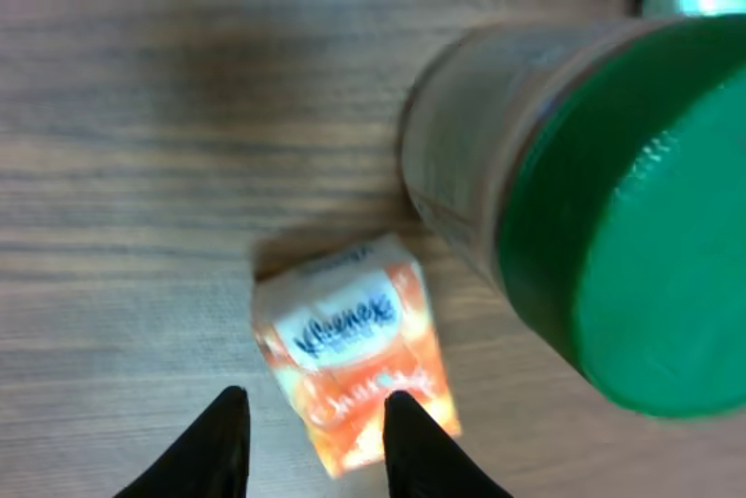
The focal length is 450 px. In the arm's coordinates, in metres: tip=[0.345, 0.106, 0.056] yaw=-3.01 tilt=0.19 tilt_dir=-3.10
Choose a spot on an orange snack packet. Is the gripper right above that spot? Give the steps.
Orange snack packet: at (343, 323)
Spot straight below the gripper: (297, 314)
Offset right in the picture ≈ 0.012 m
Offset up in the picture ≈ -0.003 m
Picture right, in the arm's axes = (cos(yaw), sin(yaw)) = (cos(-3.01), sin(-3.01)) = (-0.991, -0.131)
Picture up, in the arm's axes = (-sin(yaw), cos(yaw)) = (0.131, -0.991)
Move = offset right × picture right + offset up × picture up = 0.012 × (-0.991, -0.131) + (-0.003) × (0.131, -0.991) = (-0.012, 0.001) m
New position = tip + move = (0.345, 0.106) + (-0.012, 0.001) = (0.333, 0.107) m
Length of the move = √((-0.012)² + 0.001²) = 0.012 m
Lined up (within 0.02 m)? 0.012 < 0.02, so yes
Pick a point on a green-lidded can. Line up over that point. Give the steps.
Green-lidded can: at (585, 145)
Spot straight below the gripper: (297, 314)
Offset right in the picture ≈ 0.039 m
Offset up in the picture ≈ 0.056 m
Picture right, in the arm's axes = (cos(yaw), sin(yaw)) = (cos(-3.01), sin(-3.01)) = (-0.991, -0.131)
Picture up, in the arm's axes = (-sin(yaw), cos(yaw)) = (0.131, -0.991)
Move = offset right × picture right + offset up × picture up = 0.039 × (-0.991, -0.131) + 0.056 × (0.131, -0.991) = (-0.031, -0.061) m
New position = tip + move = (0.345, 0.106) + (-0.031, -0.061) = (0.314, 0.045) m
Length of the move = √((-0.031)² + (-0.061)²) = 0.068 m
Lined up already (within 0.02 m)? 0.068 ≥ 0.02, so no
